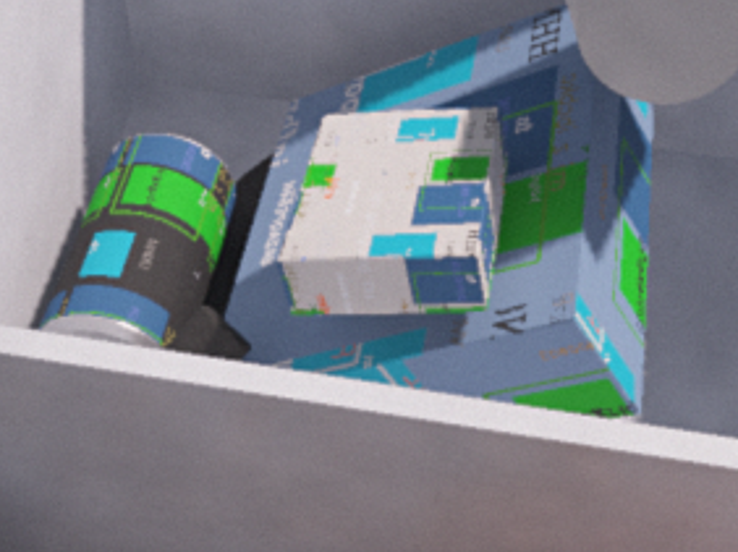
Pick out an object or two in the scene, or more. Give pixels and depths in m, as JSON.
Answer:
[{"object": "box", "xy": [399, 213], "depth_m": 0.513}]

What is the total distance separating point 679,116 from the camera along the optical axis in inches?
28.91

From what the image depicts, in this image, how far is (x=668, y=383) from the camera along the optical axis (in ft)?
2.24

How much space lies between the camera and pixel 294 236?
0.51 meters

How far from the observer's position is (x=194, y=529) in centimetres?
54.0

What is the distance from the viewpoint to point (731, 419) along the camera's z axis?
2.208ft

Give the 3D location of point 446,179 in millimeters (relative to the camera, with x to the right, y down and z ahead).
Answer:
(29, -37, 524)

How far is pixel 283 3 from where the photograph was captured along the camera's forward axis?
0.71 metres

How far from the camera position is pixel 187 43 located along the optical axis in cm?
74.4

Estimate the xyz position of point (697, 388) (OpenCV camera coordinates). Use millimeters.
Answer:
(157, 54, 682)

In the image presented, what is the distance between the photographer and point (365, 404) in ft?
1.41
